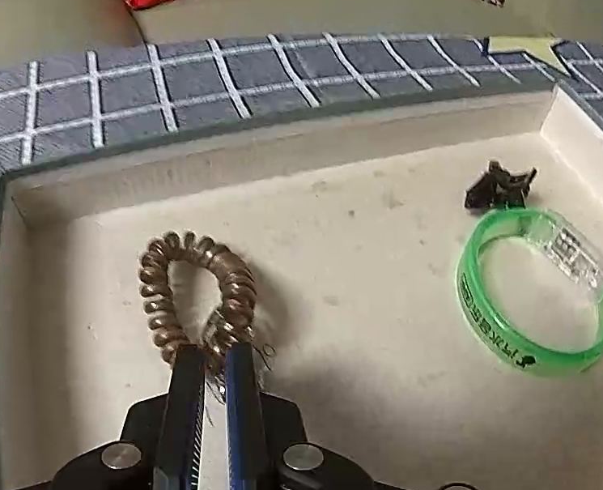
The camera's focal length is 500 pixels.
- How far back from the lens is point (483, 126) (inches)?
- Around 9.9 inches.
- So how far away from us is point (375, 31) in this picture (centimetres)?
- Around 53.0 centimetres.
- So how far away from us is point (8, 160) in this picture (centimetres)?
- Around 22.5 centimetres.
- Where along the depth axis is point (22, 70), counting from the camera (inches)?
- Around 10.8 inches.
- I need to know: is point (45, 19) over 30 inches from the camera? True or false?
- False.
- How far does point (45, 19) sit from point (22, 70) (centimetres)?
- Around 23.2 centimetres.
